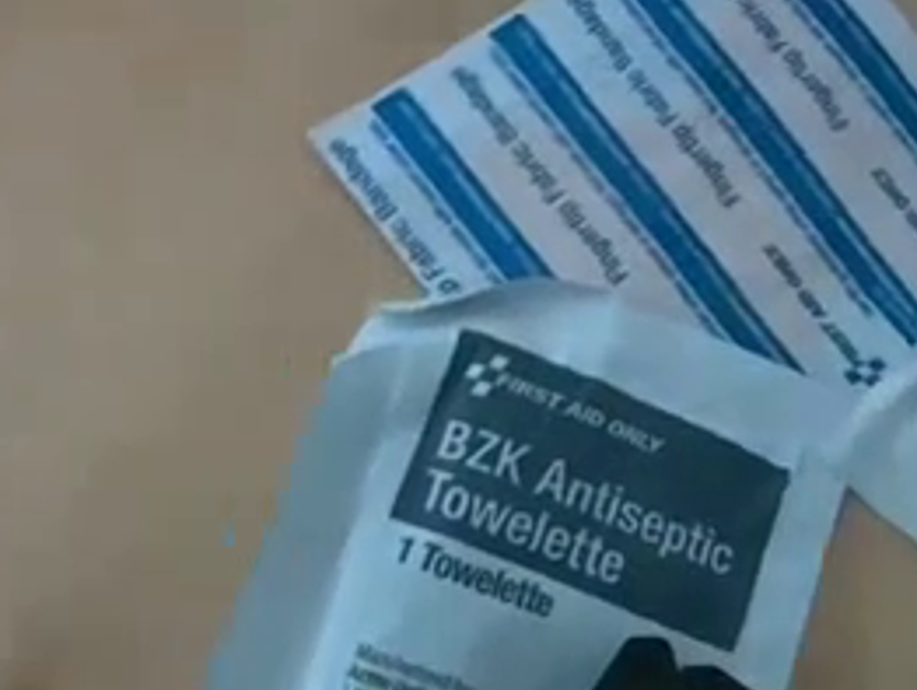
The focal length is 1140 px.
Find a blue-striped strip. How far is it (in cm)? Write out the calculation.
Pixel: (698, 274)
Edges: (500, 24), (763, 356)
Size in pixels = √((763 - 500)² + (356 - 24)²) = 424 px
Physical size ≈ 4.2 cm
Depth = focal length · physical size / size in pixels = 1140 · 4.2 / 424 = 11.3 cm
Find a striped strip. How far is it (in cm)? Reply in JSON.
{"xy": [747, 106], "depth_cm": 11.4}
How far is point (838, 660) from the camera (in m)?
0.104
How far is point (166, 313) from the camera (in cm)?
10.0
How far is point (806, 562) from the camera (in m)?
0.105
